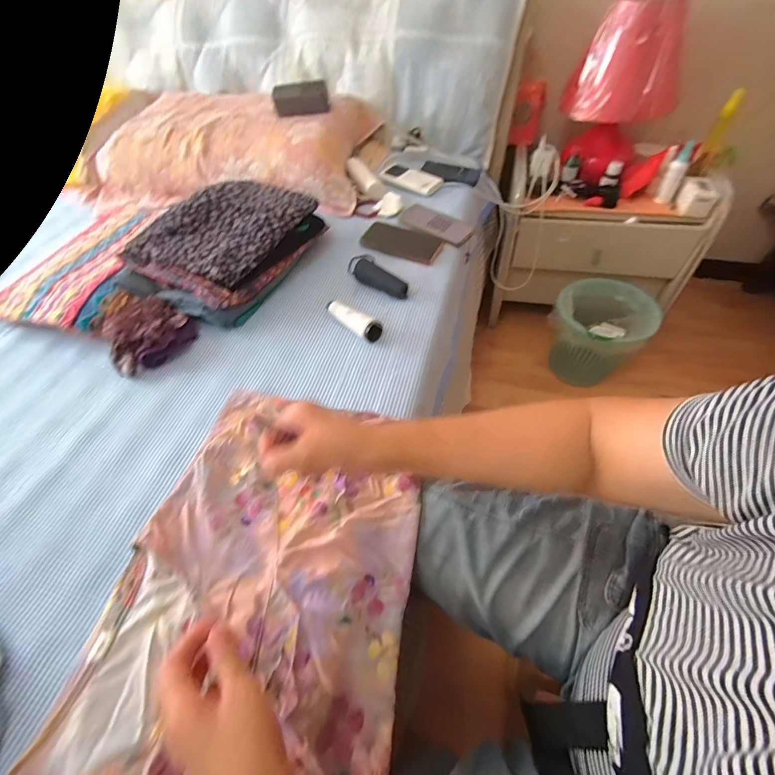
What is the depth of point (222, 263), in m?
0.606
